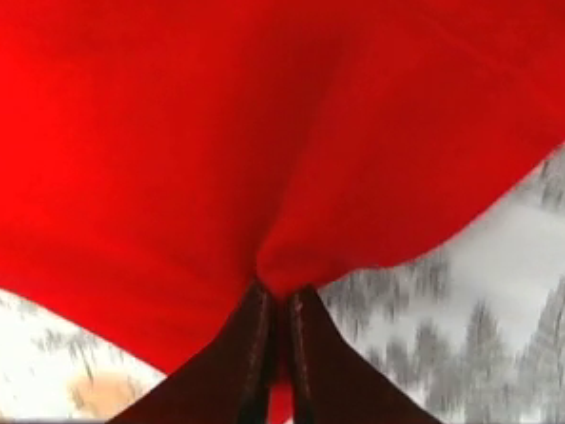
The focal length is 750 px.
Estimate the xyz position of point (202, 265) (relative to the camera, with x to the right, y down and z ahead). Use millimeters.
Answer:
(-16, 10, 147)

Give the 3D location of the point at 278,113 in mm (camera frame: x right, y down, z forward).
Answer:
(-1, -16, 124)

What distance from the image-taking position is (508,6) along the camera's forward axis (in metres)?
0.107

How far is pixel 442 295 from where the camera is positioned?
147 mm

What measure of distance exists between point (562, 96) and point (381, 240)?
0.040 metres

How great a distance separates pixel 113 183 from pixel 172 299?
29 millimetres

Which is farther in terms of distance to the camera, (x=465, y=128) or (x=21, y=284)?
(x=21, y=284)

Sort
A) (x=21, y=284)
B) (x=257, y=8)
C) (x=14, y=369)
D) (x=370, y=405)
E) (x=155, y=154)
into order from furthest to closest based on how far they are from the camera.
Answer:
(x=14, y=369)
(x=21, y=284)
(x=155, y=154)
(x=257, y=8)
(x=370, y=405)

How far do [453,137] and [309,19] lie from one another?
0.099ft

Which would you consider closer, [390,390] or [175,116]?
[390,390]

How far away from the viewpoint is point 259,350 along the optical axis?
10.6 centimetres

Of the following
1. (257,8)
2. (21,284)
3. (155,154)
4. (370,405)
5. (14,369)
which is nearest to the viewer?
(370,405)

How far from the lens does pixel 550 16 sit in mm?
106

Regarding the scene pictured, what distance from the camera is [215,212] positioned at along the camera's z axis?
139 millimetres

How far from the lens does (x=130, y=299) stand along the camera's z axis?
0.516ft

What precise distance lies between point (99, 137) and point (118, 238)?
0.075 ft

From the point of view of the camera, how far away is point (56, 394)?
19.1cm

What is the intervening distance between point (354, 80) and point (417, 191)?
0.023 m

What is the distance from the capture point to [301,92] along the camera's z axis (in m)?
0.121

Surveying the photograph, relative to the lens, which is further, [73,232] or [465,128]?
[73,232]

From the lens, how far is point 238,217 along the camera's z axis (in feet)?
0.454

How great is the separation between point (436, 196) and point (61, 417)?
122 millimetres

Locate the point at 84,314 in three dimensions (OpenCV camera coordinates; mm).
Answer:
(-43, 22, 164)
